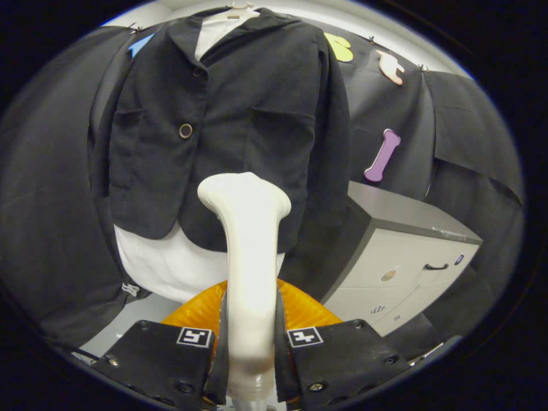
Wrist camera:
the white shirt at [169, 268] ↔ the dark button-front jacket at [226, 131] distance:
0.284 metres
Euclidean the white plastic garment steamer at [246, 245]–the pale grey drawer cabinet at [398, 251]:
0.316 metres
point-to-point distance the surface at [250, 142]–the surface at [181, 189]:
0.126 metres
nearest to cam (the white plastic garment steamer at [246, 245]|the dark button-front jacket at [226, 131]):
the white plastic garment steamer
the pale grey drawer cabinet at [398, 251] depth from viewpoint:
0.284 metres
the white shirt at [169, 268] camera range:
0.276 metres
